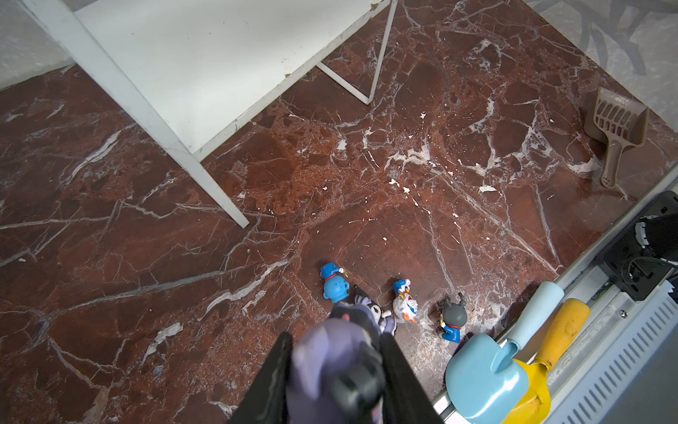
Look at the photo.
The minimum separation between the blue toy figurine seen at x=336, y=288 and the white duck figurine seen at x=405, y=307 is 5.8 cm.
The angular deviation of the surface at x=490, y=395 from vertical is 77°.
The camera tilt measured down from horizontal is 70°.
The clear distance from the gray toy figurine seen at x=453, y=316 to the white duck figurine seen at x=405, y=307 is 3.4 cm.
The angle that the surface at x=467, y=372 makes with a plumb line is 60°.
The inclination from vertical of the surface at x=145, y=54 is 89°.
